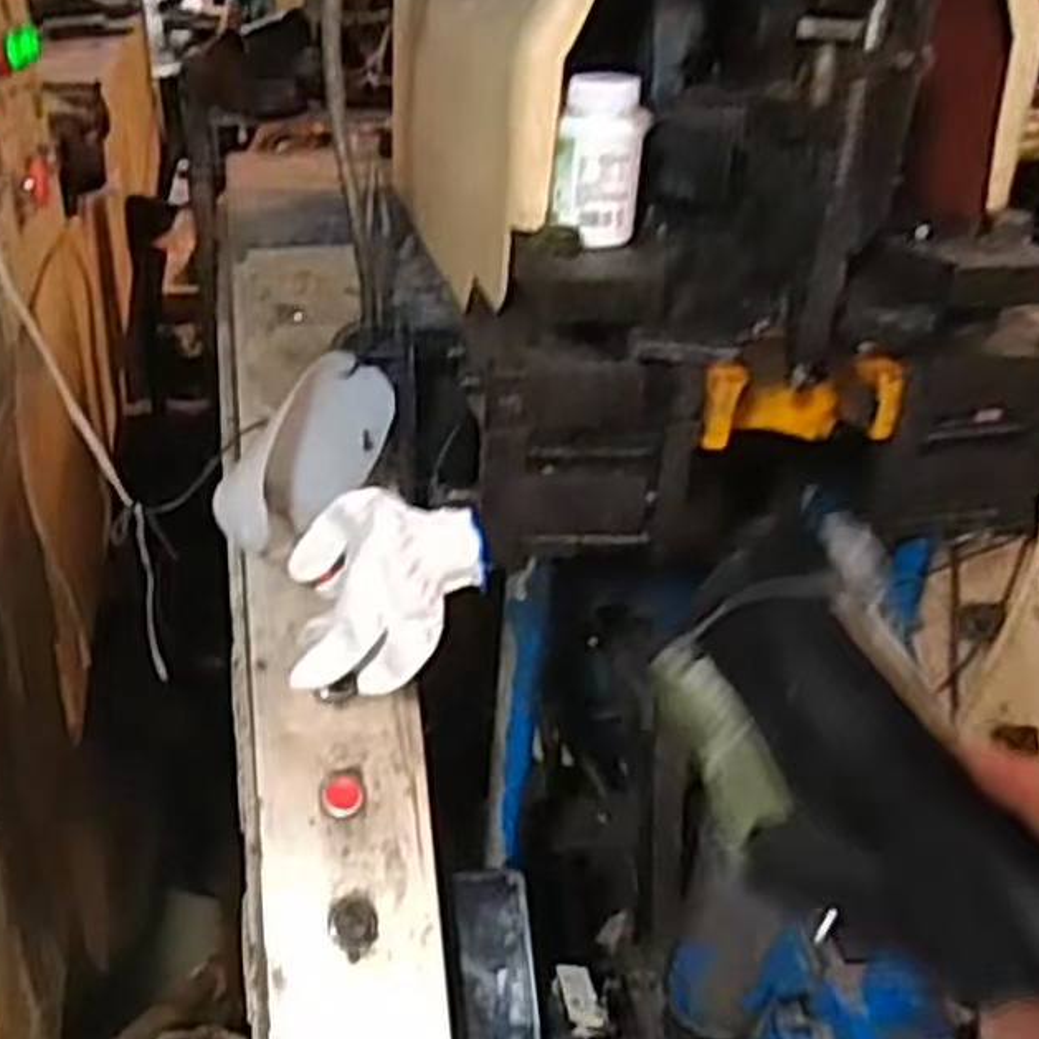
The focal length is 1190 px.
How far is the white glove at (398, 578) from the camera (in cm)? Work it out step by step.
Opposite edges: (384, 487), (384, 696)
Real size ≈ 13.2 cm
Size in the image = 696 - 487 = 209 px
Distance = focal length · real size / size in the image = 1190 · 13.2 / 209 = 75.2 cm
